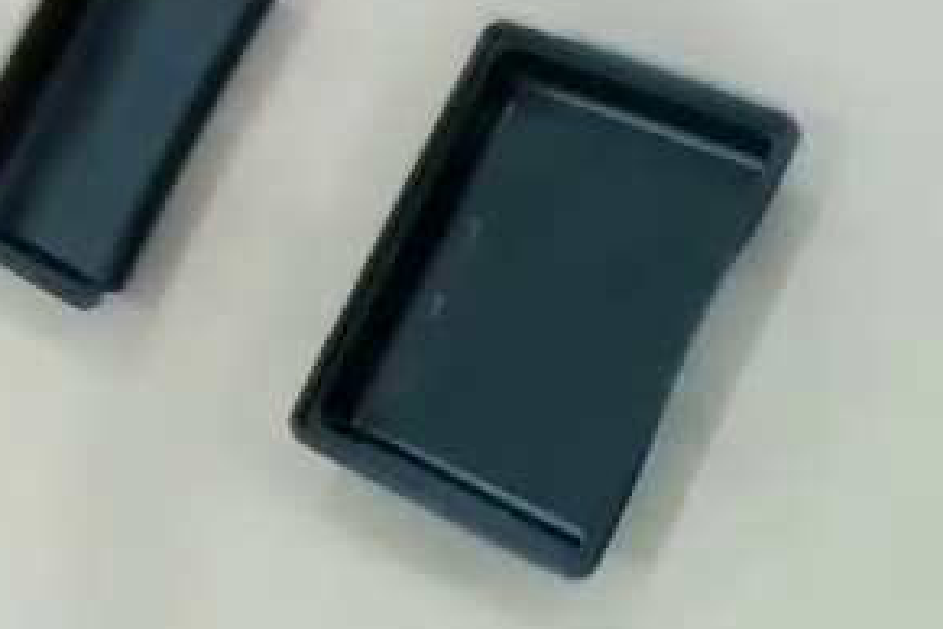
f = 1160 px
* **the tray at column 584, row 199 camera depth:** 462 millimeters
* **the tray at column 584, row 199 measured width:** 130 millimeters
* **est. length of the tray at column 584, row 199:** 190 millimeters
